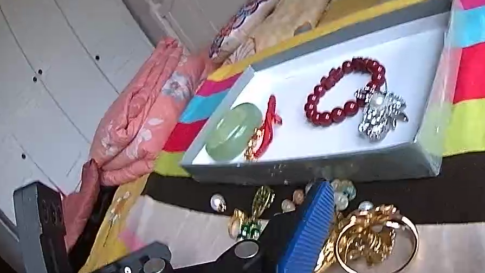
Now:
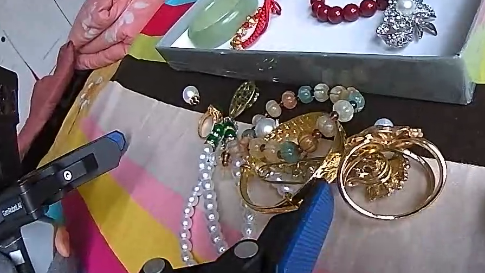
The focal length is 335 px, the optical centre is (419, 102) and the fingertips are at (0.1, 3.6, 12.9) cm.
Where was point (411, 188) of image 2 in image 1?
[399, 251]
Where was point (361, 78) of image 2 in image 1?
[352, 171]
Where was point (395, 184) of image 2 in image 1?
[386, 250]
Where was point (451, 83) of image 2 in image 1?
[419, 161]
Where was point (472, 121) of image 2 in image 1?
[441, 190]
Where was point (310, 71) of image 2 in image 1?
[312, 171]
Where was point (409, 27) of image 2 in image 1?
[384, 120]
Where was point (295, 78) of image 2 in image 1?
[301, 179]
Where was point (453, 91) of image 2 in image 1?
[422, 168]
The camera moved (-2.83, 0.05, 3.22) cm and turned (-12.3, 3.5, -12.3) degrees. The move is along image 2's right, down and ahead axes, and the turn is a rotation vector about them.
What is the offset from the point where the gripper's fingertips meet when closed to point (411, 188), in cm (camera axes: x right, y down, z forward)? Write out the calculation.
Match in image 1: (399, 251)
Lens distortion: significant, but it mostly cancels in the depth
With the camera's turn undone = (399, 251) rotated by (12.3, -3.5, 12.3) degrees = (358, 163)
Shift in x = 358 - 411 = -53 px
Pixels from centre = 358 - 419 = -61 px
Depth = (focal length * move right - pixels from centre * move ahead) / shift = (335 * (-2.83) - (-61) * 3.22) / (-53) = (-948.05 - (-196.42)) / (-53) = -751.63 / (-53) = 14.2 cm
Right of the camera = (x - centre x) * depth / focal length = (411 - 419) * 14.2 / 335 = -0.3 cm
Down from the camera = (y - centre y) * depth / focal length = (188 - 102) * 14.2 / 335 = 3.6 cm
Offset = (right, down, depth) - fingertips = (-0.3, 3.6, 14.2) - (0.1, 3.6, 12.9) = (-0.4, 0.0, 1.3) cm
Between the fingers? maybe
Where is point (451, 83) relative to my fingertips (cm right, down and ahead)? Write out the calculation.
Match in image 1: (419, 161)
Lens distortion: small
With the camera's turn undone = (419, 161) rotated by (12.3, -3.5, 12.3) degrees = (394, 86)
Shift in x = 394 - 451 = -57 px
Pixels from centre = 394 - 419 = -25 px
Depth = (focal length * move right - pixels from centre * move ahead) / shift = (335 * (-2.83) - (-25) * 3.22) / (-57) = (-948.05 - (-80.5)) / (-57) = -867.55 / (-57) = 15.2 cm
Right of the camera = (x - centre x) * depth / focal length = (451 - 419) * 15.2 / 335 = 1.5 cm
Down from the camera = (y - centre y) * depth / focal length = (83 - 102) * 15.2 / 335 = -0.9 cm
Offset = (right, down, depth) - fingertips = (1.5, -0.9, 15.2) - (0.1, 3.6, 12.9) = (1.4, -4.5, 2.3) cm
Between the fingers? no
